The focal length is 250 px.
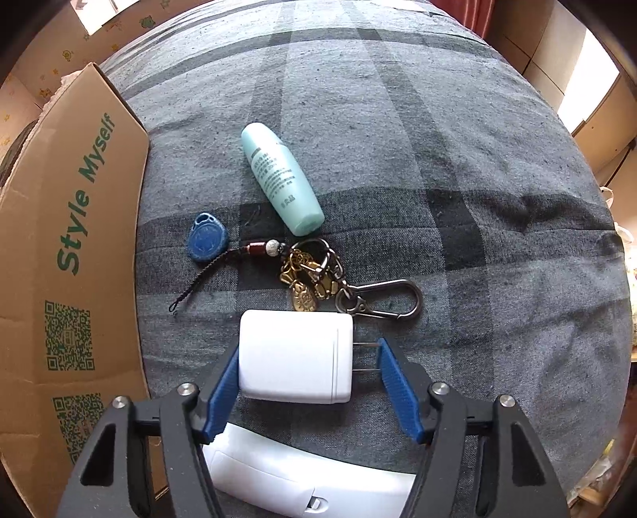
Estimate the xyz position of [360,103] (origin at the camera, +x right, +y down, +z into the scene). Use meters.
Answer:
(0.036, -0.133, 0.152)

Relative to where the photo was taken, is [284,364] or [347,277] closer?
[284,364]

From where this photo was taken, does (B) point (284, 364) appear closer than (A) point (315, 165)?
Yes

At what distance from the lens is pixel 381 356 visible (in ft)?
0.352

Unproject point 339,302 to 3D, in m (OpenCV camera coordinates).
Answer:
(0.013, 0.013, 0.123)

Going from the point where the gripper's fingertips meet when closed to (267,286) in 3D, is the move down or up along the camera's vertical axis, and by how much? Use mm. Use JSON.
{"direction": "up", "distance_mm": 31}

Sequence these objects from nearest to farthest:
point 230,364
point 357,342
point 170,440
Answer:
point 170,440 < point 230,364 < point 357,342

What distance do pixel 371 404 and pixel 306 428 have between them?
35 mm

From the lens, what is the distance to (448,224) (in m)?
0.125

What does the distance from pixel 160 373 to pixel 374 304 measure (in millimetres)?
132

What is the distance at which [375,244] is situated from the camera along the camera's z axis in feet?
0.415

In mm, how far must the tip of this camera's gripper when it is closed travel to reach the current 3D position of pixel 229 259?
68

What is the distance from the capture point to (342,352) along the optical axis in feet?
0.325

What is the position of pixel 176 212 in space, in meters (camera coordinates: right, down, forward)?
(-0.093, -0.043, 0.144)

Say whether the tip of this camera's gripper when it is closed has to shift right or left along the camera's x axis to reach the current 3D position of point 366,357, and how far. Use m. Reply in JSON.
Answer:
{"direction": "right", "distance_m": 0.025}

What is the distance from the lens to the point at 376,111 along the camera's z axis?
149 mm

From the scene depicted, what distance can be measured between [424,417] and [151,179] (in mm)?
228

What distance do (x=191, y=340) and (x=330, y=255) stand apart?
9.0 cm

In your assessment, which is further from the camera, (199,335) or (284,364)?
(199,335)

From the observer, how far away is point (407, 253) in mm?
123

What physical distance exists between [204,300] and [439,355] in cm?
13.0

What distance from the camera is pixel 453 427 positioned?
0.055 meters

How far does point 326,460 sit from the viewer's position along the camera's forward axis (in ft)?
0.329

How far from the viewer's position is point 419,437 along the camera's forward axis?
6.1cm

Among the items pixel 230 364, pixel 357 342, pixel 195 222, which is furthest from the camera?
pixel 195 222

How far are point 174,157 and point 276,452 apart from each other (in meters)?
0.215

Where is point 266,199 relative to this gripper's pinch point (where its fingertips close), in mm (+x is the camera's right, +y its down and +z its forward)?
(-29, -83, 12)
